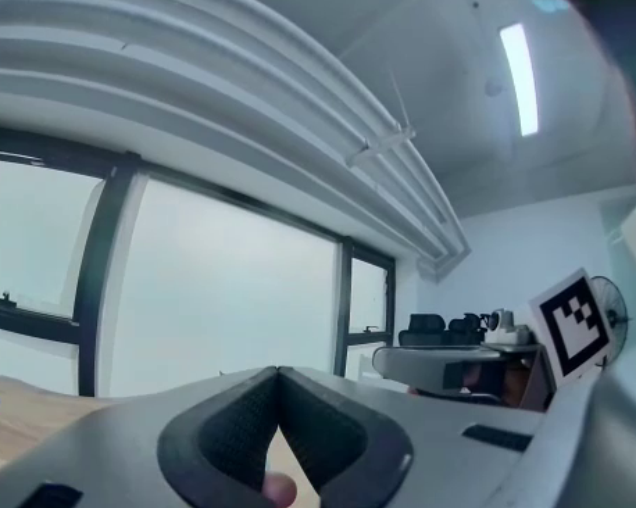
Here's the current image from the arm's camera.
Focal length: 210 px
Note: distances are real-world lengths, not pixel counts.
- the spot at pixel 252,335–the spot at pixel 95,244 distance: 98 cm
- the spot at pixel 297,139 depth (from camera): 110 cm
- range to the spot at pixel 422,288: 239 cm
